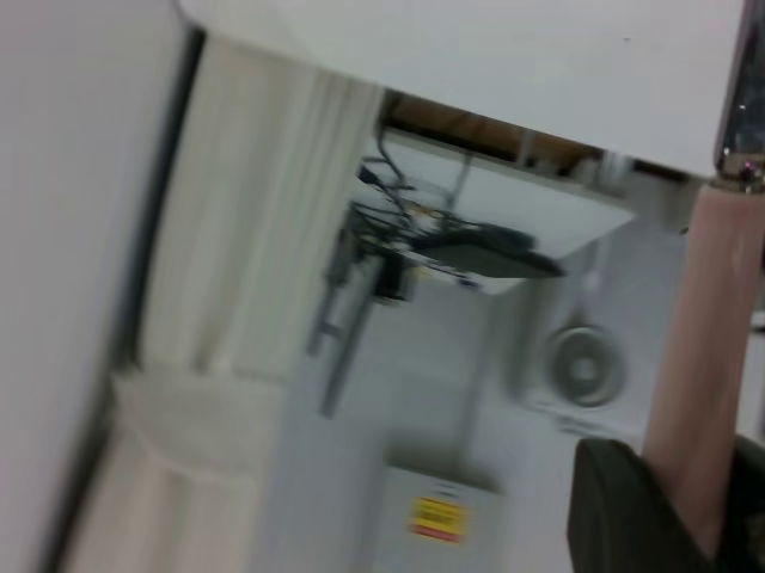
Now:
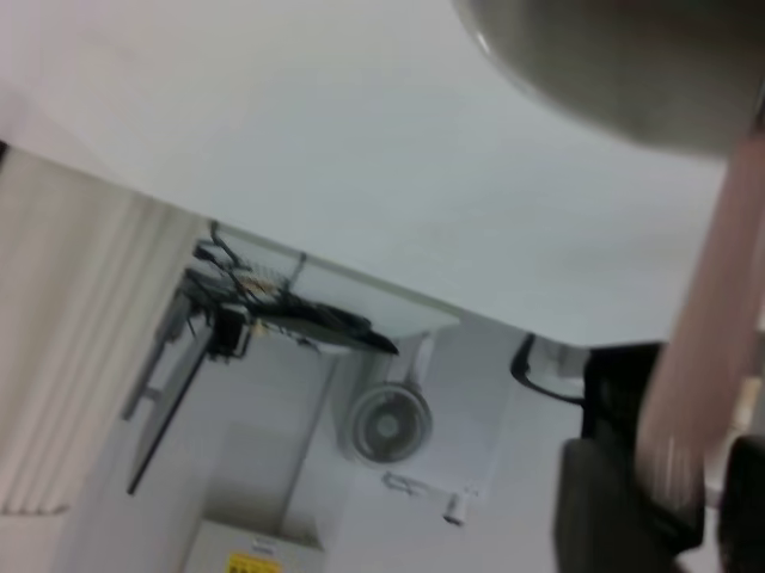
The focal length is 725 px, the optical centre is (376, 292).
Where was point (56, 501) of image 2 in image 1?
[274, 367]
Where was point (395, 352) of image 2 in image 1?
[562, 275]
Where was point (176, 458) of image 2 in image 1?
[353, 409]
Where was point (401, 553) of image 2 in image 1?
hidden
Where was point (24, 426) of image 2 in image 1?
[242, 296]
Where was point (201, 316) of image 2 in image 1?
[363, 262]
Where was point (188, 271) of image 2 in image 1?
[352, 205]
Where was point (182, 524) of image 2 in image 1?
[365, 470]
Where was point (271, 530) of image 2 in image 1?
[451, 476]
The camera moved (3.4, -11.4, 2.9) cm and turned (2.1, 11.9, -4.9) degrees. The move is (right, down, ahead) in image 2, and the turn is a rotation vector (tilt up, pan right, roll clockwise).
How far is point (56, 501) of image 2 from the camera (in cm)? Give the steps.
In image 1: (274, 367)
Lens distortion: small
With the camera's turn undone = (274, 367) rotated by (-2.1, -11.9, 4.9) degrees = (105, 383)
Disparity in y = 383 - 501 = -118 px
Pixels from centre = 383 - 292 = 91 px
Depth = (focal length · move down - pixels from centre · move ahead) / disparity = (725 · (-11.4) - 91 · 2.9) / (-118) = (-8265 - 263.9) / (-118) = -8528.9 / (-118) = 72.3 cm
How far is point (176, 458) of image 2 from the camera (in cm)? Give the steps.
In image 1: (353, 409)
Lens distortion: small
With the camera's turn undone = (353, 409) rotated by (-2.1, -11.9, 4.9) degrees = (187, 431)
Disparity in y = 431 - 458 = -27 px
Pixels from centre = 431 - 292 = 139 px
Depth = (focal length · move down - pixels from centre · move ahead) / disparity = (725 · (-11.4) - 139 · 2.9) / (-27) = (-8265 - 403.1) / (-27) = -8668.1 / (-27) = 321.0 cm
